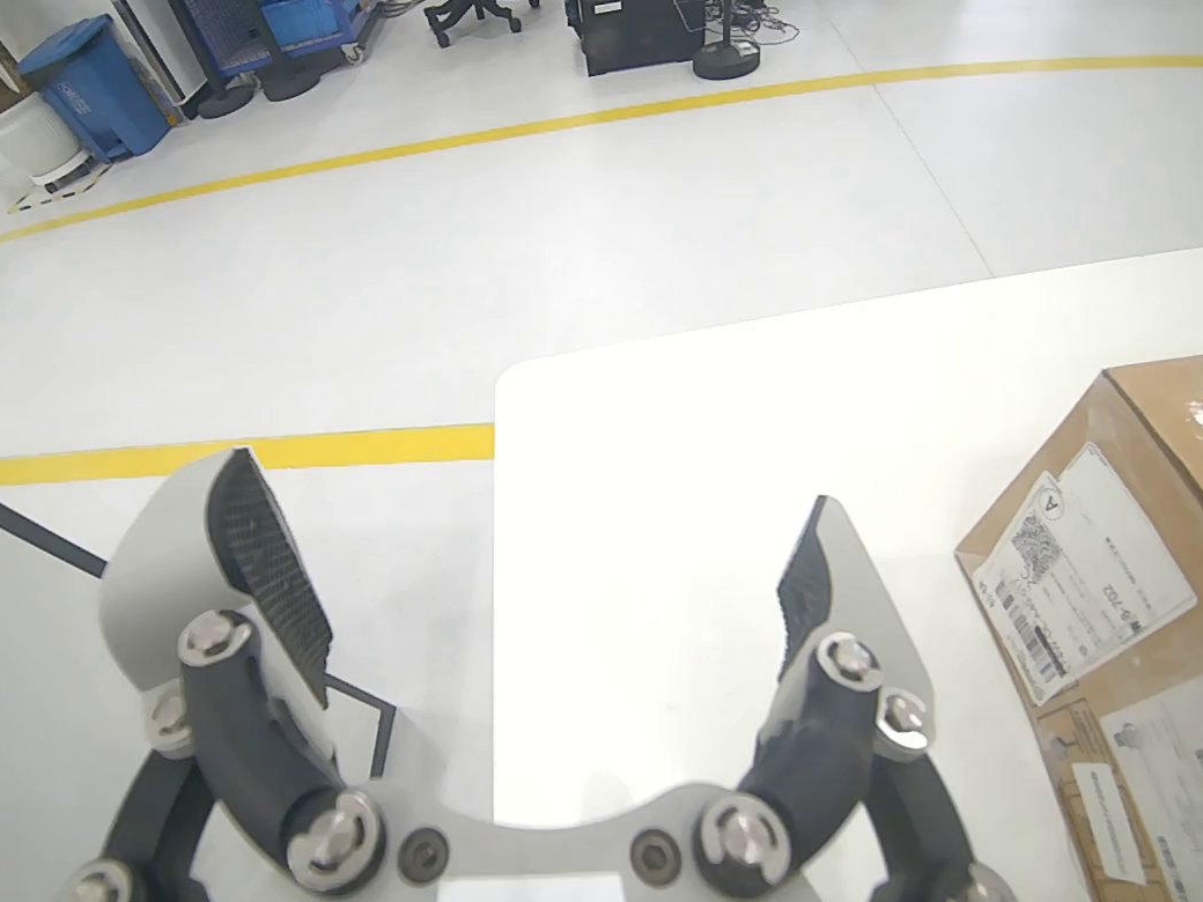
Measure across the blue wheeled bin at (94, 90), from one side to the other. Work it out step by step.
Actual size ≈ 41.5 cm
Edges: (59, 116), (138, 71)
Size in pixels = √((138 − 59)² + (116 − 71)²) = 91 px
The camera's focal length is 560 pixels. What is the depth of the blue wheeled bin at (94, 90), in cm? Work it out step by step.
Distance = focal length × actual size / size in pixels = 560 × 41.5 / 91 = 255.4 cm
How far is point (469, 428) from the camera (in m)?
1.280
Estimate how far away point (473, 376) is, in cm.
138.0
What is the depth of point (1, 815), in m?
0.322
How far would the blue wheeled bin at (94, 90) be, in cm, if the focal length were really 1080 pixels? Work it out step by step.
Distance = focal length × actual size / size in pixels = 1080 × 41.5 / 91 = 492.5 cm
